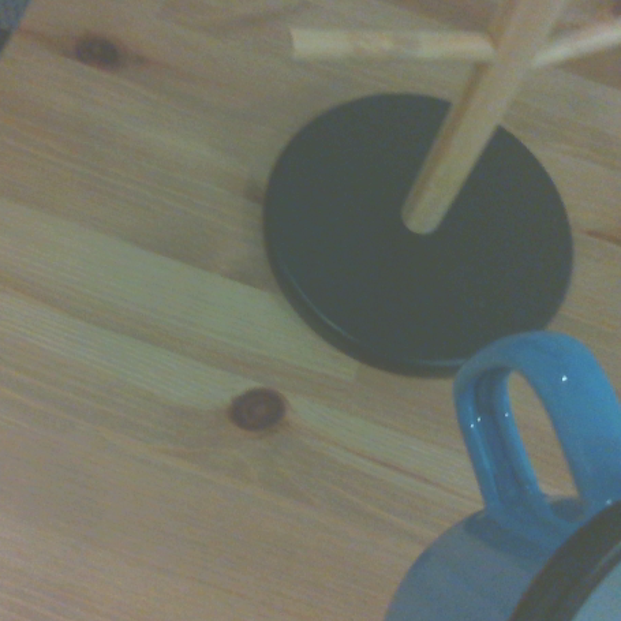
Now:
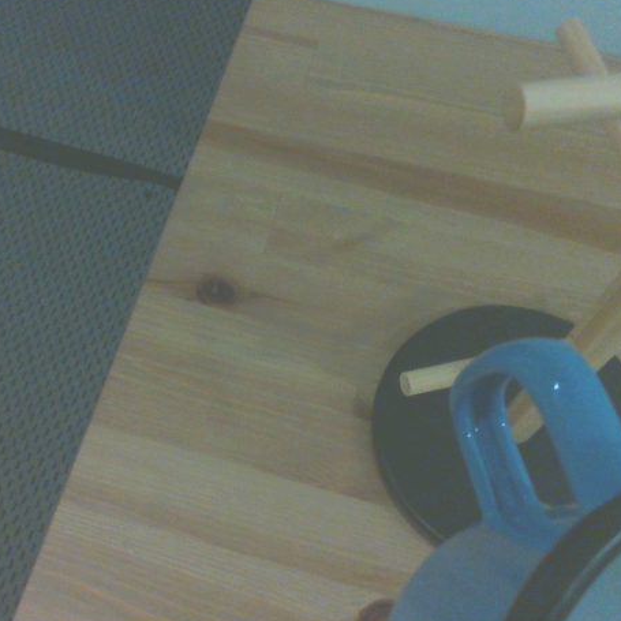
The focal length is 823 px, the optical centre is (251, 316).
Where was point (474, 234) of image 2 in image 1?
[393, 26]
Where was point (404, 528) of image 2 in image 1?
[288, 314]
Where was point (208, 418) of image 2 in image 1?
[76, 183]
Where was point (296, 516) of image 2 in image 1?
[169, 293]
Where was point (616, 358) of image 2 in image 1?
[530, 158]
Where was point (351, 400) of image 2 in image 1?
[242, 181]
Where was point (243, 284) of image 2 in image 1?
[131, 47]
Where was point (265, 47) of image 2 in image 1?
out of view
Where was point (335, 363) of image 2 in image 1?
[228, 141]
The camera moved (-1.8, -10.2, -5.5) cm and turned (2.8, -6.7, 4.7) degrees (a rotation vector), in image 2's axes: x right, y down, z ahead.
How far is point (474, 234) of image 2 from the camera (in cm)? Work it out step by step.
Match in image 1: (393, 26)
Lens distortion: small
Without the rotation = (393, 26) rotated by (-2.8, 6.7, -4.7) degrees = (468, 49)
Parallax in y = 49 − 234 = -185 px
Pixels from centre = 49 − 316 = -267 px
Depth = (focal length × move down − pixels from centre × move ahead) ÷ parallax = (823 × (-10.2) − (-267) × (-5.5)) ÷ (-185) = (-8394.6 − 1468.5) ÷ (-185) = -9863.1 ÷ (-185) = 53.3 cm
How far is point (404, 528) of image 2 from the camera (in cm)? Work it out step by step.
Match in image 1: (288, 314)
Lens distortion: small
Without the rotation = (288, 314) rotated by (-2.8, 6.7, -4.7) degrees = (387, 347)
Parallax in y = 347 − 528 = -181 px
Pixels from centre = 347 − 316 = 31 px
Depth = (focal length × move down − pixels from centre × move ahead) ÷ parallax = (823 × (-10.2) − 31 × (-5.5)) ÷ (-181) = (-8394.6 − (-170.5)) ÷ (-181) = -8224.1 ÷ (-181) = 45.4 cm
